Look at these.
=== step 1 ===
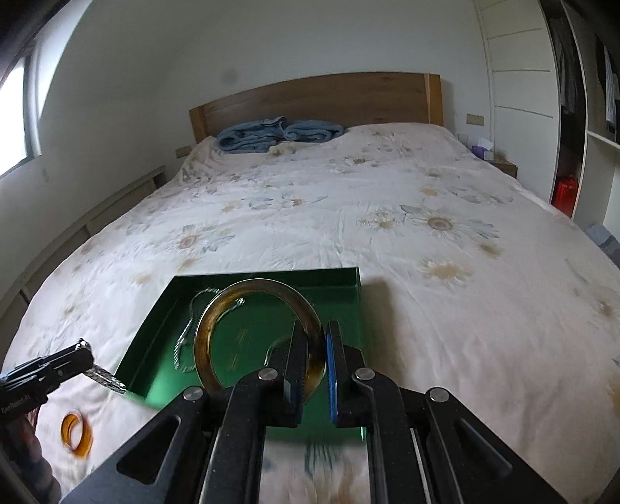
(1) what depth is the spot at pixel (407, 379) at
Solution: 20.0 cm.
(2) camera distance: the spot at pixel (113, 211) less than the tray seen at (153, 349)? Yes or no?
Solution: No.
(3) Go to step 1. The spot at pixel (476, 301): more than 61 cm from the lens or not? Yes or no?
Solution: No.
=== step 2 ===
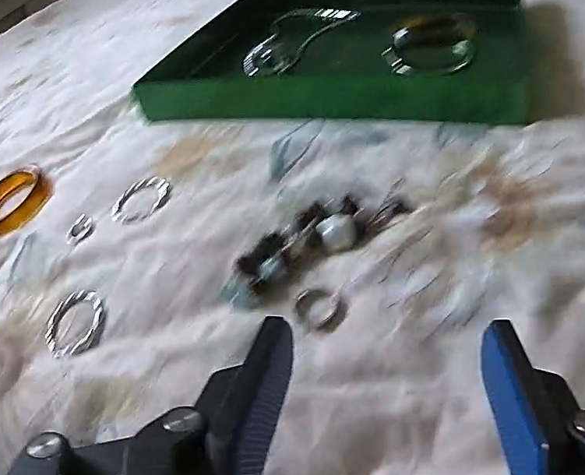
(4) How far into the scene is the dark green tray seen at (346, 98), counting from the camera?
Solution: 30.3 cm.
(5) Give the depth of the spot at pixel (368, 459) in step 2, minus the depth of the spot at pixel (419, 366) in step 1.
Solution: -5.2 cm.
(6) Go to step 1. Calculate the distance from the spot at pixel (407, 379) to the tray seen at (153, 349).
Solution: 32.8 cm.
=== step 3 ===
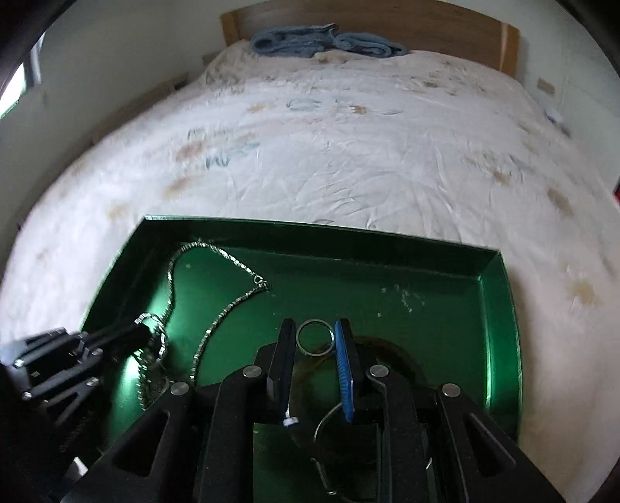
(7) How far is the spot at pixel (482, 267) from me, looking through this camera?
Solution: 13.9 cm.
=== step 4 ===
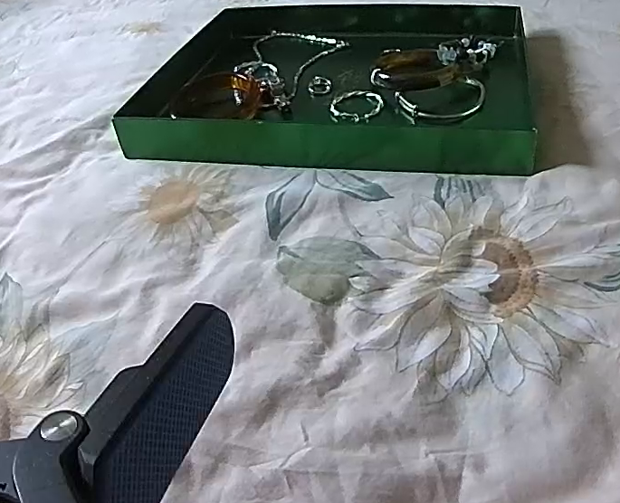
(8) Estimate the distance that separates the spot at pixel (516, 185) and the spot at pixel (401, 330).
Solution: 12.4 cm.
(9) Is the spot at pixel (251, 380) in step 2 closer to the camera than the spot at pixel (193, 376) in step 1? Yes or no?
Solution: Yes.
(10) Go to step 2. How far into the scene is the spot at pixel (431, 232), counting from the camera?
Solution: 21.9 cm.
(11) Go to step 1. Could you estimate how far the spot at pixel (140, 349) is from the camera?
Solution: 25.3 cm.
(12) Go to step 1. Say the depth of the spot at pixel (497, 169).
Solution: 71.4 cm.
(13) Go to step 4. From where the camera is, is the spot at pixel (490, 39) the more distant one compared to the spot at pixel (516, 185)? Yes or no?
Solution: Yes.
